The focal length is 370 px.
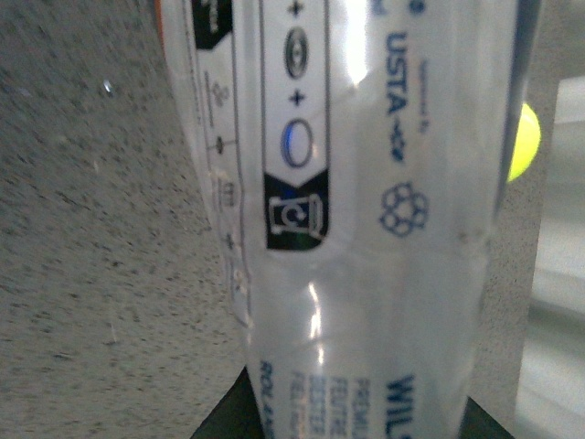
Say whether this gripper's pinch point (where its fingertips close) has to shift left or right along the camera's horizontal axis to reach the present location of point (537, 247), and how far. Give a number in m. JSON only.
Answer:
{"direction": "right", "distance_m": 0.265}

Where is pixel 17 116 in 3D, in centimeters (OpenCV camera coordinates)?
(-11.1, -4.3, 14.6)

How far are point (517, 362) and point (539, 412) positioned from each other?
8.0cm

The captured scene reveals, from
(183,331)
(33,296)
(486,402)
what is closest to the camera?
(33,296)

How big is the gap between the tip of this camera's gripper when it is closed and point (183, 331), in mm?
118

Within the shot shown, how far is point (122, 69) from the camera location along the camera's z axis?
16.4cm

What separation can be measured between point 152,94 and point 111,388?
14.3 centimetres

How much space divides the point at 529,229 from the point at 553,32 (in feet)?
0.65

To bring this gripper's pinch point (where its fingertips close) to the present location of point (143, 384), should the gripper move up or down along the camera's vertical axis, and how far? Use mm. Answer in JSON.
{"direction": "down", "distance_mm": 59}

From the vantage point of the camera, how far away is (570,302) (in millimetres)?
387

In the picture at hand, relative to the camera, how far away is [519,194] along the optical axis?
0.36 m

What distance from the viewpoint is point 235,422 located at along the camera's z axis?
0.189 ft

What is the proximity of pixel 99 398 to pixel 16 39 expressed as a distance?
0.527 ft

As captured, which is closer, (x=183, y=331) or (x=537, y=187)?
(x=183, y=331)

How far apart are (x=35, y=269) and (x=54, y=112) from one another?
6.8 cm

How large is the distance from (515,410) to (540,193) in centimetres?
24.0

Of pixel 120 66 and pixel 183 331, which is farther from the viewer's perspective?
pixel 183 331

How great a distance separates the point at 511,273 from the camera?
366 mm

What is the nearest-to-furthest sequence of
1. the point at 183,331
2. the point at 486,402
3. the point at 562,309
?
the point at 183,331 → the point at 486,402 → the point at 562,309

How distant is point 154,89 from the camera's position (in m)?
0.17

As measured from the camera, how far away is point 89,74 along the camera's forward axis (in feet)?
0.52

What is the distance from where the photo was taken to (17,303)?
153 millimetres

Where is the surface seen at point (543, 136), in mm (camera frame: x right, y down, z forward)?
(259, -90, 372)

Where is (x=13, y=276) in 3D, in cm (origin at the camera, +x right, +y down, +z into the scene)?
(-11.7, 2.2, 15.1)

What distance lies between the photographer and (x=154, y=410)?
188 millimetres

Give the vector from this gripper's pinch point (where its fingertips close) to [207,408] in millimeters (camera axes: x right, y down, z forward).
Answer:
(-56, 81, 103)

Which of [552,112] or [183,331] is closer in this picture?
[183,331]
